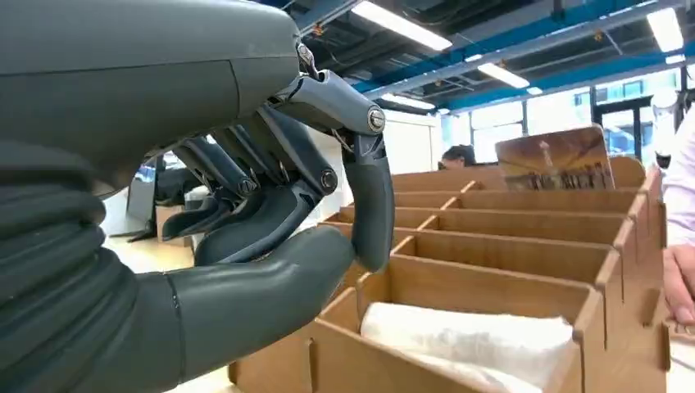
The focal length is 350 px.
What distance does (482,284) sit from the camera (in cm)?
14.4

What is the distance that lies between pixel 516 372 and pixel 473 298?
38 millimetres

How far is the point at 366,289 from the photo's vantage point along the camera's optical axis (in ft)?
0.573

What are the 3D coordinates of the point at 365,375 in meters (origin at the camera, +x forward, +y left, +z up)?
(0.130, -0.005, -0.066)

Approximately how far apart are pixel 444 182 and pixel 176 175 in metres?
1.031

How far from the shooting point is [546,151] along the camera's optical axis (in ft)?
0.581

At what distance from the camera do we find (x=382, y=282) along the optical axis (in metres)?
0.181

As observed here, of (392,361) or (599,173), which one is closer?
(392,361)

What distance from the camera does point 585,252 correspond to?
134 millimetres

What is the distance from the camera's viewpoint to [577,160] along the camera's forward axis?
170mm

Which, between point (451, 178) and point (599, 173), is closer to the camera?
point (599, 173)

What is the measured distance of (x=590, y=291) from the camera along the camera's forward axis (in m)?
0.114

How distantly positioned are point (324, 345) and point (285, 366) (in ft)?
0.135

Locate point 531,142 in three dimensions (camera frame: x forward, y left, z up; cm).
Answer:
(18.0, -9.1, 2.9)

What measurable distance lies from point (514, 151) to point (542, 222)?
0.141ft

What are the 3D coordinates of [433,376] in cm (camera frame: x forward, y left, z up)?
(10.6, -2.4, -5.4)

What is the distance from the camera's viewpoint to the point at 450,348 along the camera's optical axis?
0.132m

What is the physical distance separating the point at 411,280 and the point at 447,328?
38 millimetres

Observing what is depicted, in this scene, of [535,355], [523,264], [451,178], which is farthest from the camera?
[451,178]

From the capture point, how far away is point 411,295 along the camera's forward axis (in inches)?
6.80

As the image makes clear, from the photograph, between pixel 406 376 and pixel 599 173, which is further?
pixel 599 173

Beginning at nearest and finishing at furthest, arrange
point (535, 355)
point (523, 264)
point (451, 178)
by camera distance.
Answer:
point (535, 355) < point (523, 264) < point (451, 178)

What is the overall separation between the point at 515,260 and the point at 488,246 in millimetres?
14
